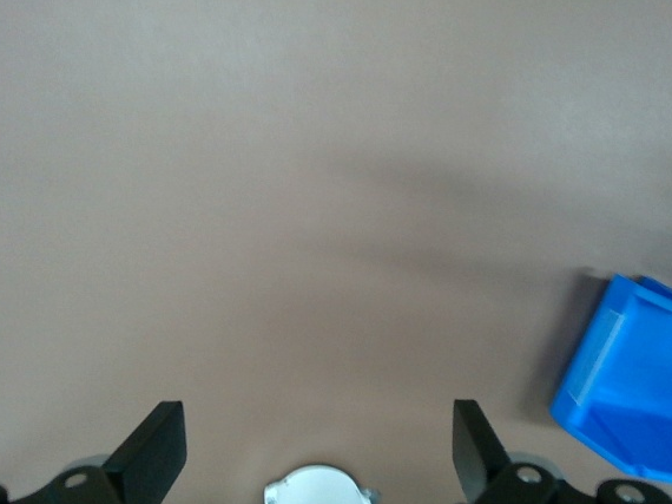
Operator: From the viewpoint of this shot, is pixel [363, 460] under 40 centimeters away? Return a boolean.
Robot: False
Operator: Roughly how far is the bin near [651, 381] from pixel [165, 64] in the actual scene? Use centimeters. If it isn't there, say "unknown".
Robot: 88.8
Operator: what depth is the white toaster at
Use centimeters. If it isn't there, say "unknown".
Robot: unknown
